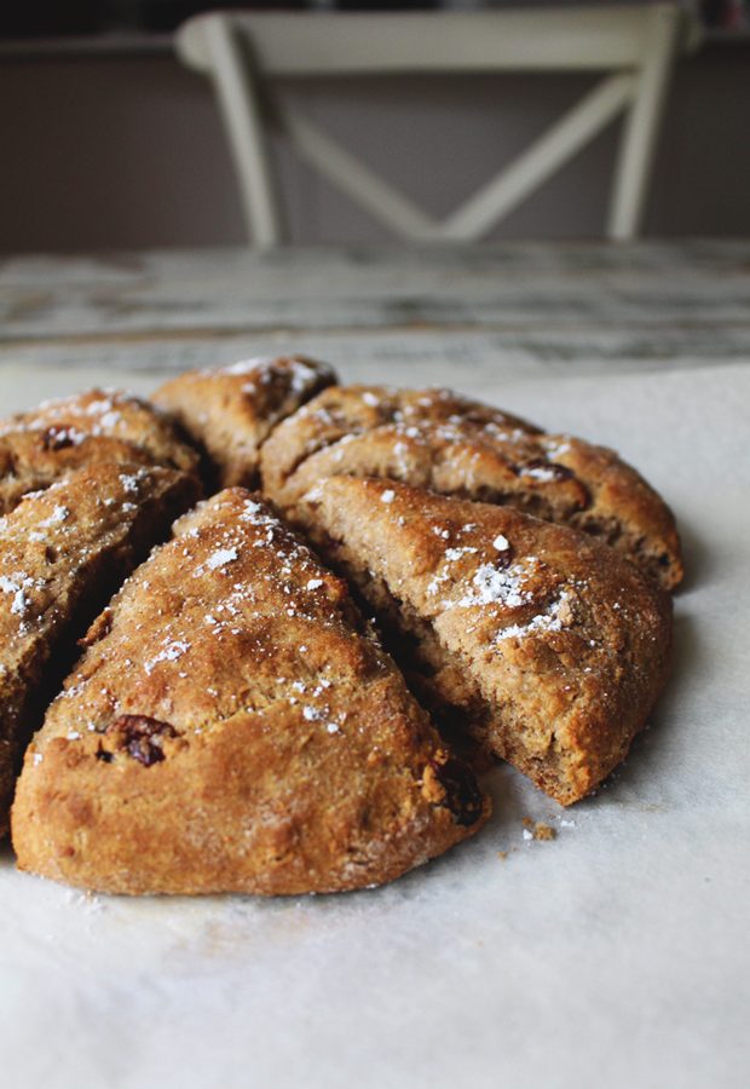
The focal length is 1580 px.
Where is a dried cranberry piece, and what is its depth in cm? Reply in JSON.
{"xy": [460, 790], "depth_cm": 29.1}
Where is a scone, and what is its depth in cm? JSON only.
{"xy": [237, 731], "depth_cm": 28.7}
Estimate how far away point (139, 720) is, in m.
0.289
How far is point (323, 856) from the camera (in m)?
0.283
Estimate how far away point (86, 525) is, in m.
0.316
